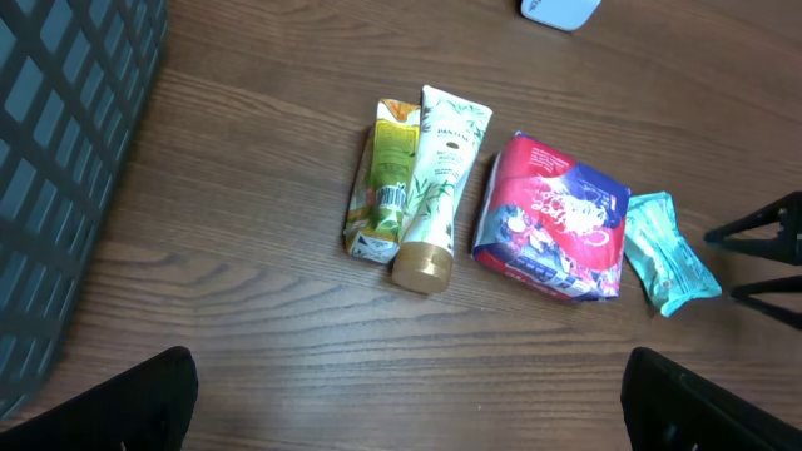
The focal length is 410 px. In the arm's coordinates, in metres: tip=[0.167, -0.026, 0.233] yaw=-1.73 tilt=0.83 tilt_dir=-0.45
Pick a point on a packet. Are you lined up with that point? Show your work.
Packet: pixel (678, 279)
Where the gripper would land if lowered vertically: (308, 366)
Offset right in the picture ~ 0.361 m
Offset up in the picture ~ 0.084 m
Picture right, in the arm's axes = (cos(yaw), sin(yaw)) = (cos(-1.73), sin(-1.73)) = (-0.159, -0.987)
Picture up, in the arm's axes = (-sin(yaw), cos(yaw)) = (0.987, -0.159)
Move = offset right * picture right + offset up * picture up = 0.361 * (-0.159, -0.987) + 0.084 * (0.987, -0.159) = (0.026, -0.370) m
Goal = tip + move = (0.167, -0.026) + (0.026, -0.370) = (0.193, -0.396) m
Length of the move = sqrt(0.026**2 + (-0.370)**2) = 0.371 m
Lined up (within 0.02 m)? 0.371 >= 0.02, so no
